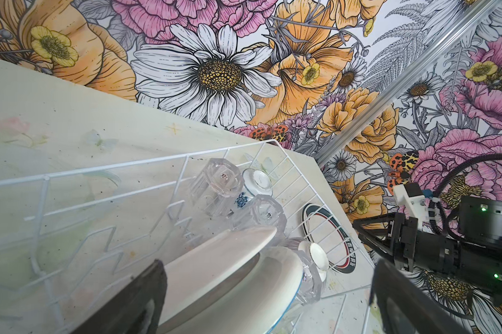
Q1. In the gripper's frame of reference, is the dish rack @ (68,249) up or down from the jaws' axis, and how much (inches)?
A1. 4.6 down

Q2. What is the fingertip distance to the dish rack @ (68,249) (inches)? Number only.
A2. 11.2

